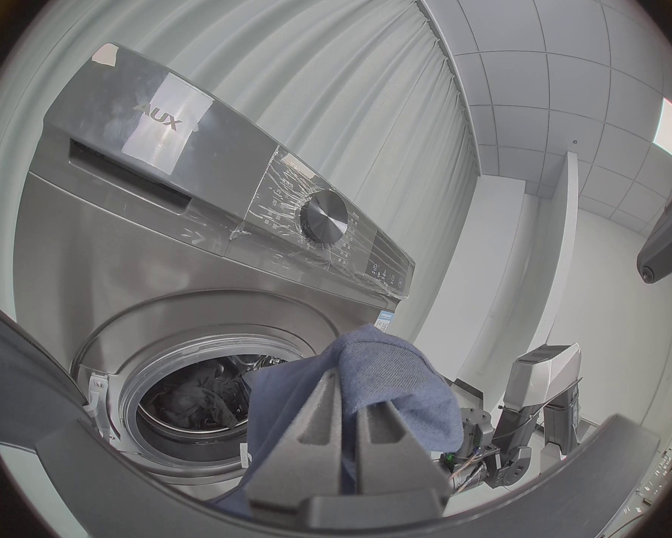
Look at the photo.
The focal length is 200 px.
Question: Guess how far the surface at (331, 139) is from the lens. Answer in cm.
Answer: about 78.7 cm

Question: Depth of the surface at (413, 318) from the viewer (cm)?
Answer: about 205.5 cm

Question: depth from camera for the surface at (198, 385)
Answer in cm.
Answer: about 37.5 cm

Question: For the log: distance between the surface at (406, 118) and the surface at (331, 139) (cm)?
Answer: about 67.0 cm

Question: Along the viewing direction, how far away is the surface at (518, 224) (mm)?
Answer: about 1933 mm

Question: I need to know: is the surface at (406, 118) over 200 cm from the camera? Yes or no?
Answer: no

